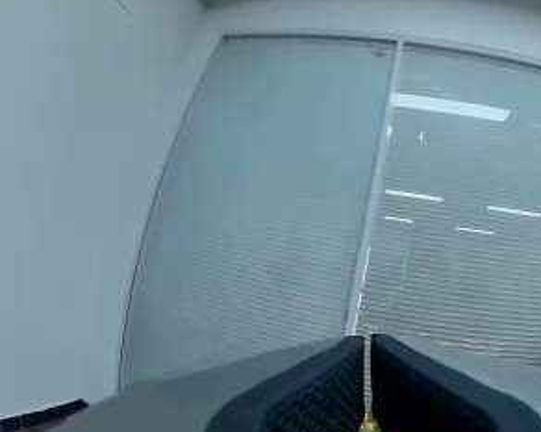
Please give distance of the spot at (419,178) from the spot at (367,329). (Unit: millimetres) 656 millimetres.
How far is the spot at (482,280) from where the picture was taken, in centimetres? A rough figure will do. 87 centimetres.
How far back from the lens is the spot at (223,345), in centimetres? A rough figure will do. 122 centimetres.
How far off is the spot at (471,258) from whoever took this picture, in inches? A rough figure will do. 35 inches.
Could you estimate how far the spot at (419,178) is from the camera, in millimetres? 1044 millimetres.
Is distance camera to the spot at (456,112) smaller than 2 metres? Yes.
